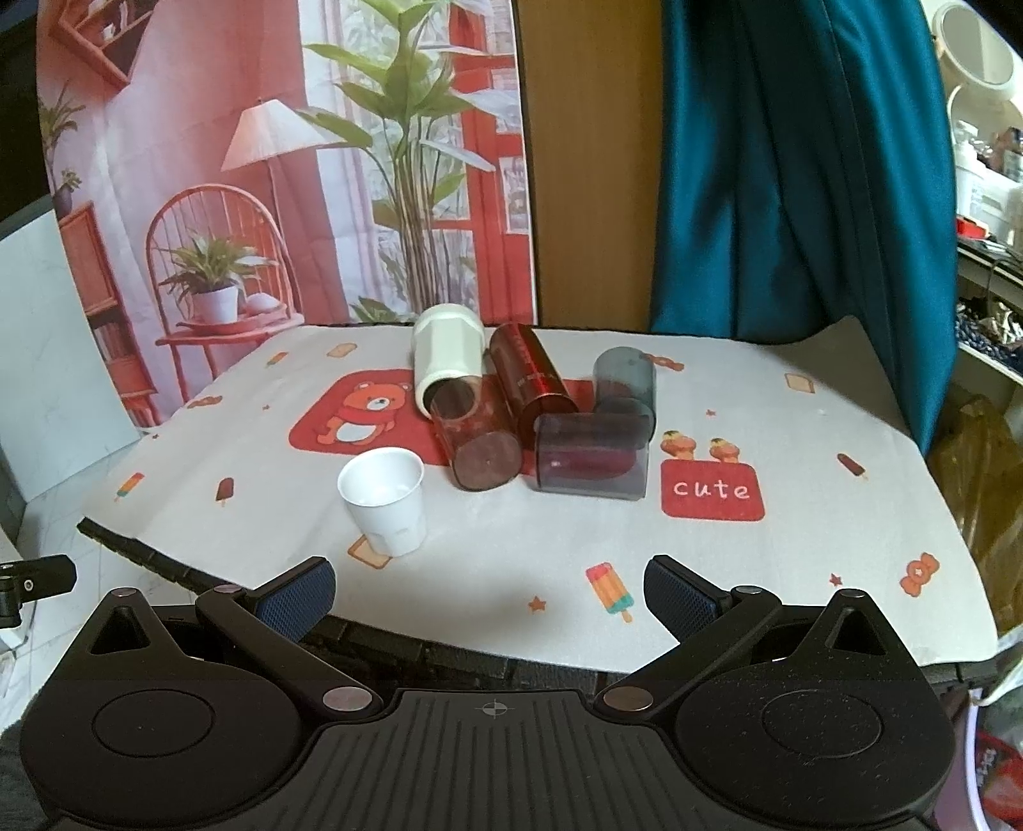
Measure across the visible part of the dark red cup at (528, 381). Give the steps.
Real size ≈ 5.8 cm
Endpoints: (503, 396), (554, 367)
Size in pixels = √((554 - 503)² + (396 - 367)²) = 59 px
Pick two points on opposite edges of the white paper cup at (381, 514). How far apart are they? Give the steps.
Real size ≈ 7.8 cm
Endpoints: (380, 448), (382, 553)
Size in pixels = √((382 - 380)² + (553 - 448)²) = 105 px
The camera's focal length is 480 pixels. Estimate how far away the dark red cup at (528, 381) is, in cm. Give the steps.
Depth = focal length × real size / size in pixels = 480 × 5.8 / 59 = 47.2 cm
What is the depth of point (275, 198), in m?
0.759
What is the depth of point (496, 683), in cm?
26.3
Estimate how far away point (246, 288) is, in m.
0.880
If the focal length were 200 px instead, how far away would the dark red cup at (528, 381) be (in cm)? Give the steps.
Depth = focal length × real size / size in pixels = 200 × 5.8 / 59 = 19.7 cm
